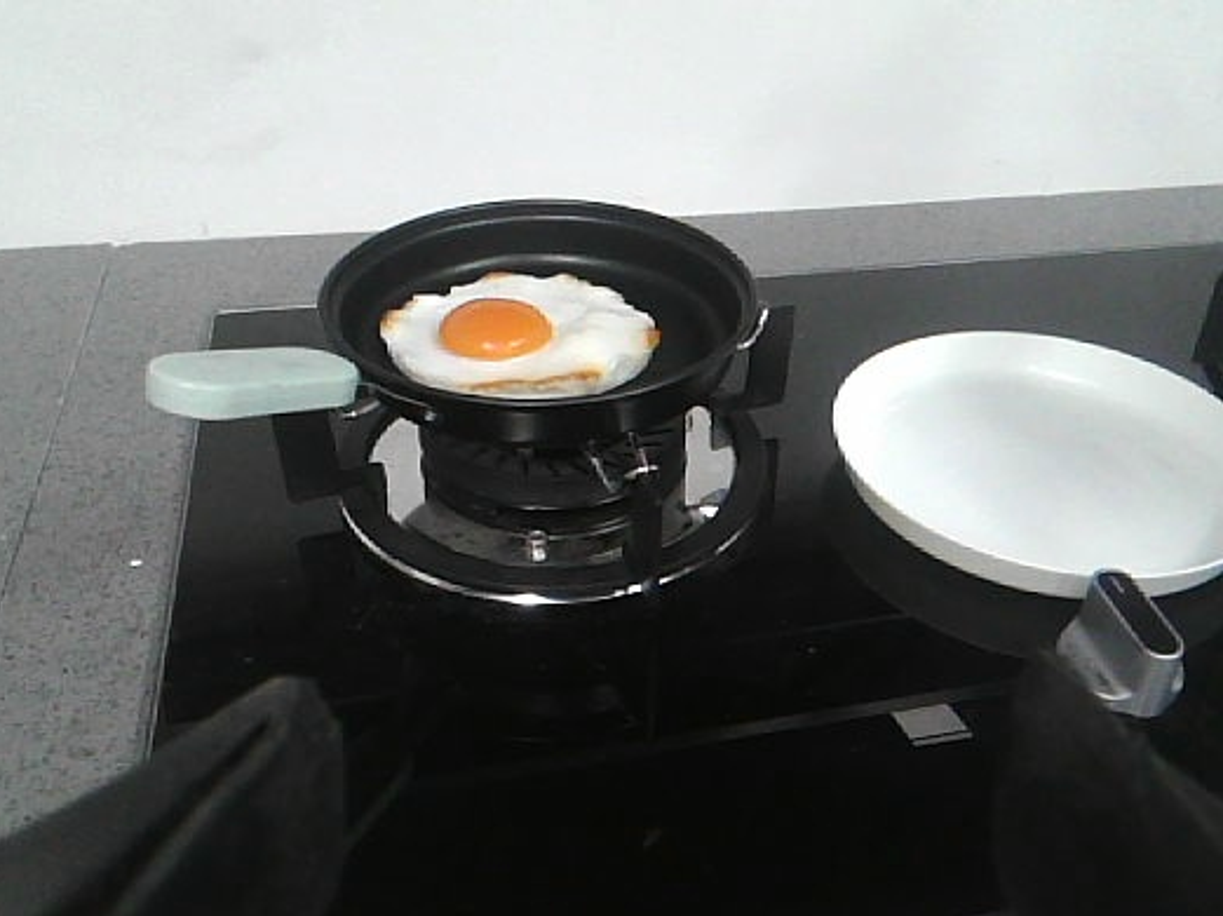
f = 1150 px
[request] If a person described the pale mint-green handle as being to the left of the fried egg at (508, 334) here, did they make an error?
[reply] no
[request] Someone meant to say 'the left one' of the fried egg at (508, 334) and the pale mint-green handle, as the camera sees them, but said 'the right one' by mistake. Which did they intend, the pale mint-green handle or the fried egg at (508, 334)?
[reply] the pale mint-green handle
